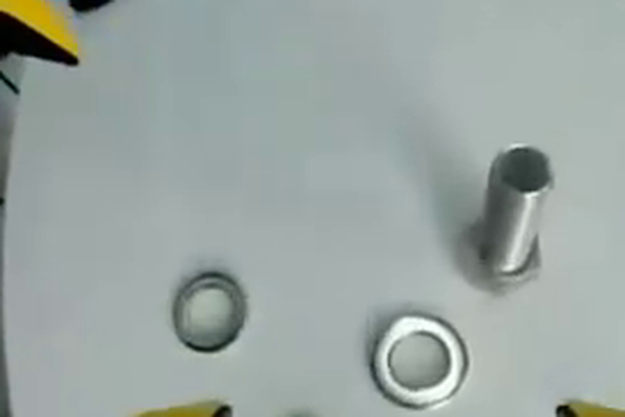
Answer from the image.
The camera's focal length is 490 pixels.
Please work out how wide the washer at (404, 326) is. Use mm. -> 35
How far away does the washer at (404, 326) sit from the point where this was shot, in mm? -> 178
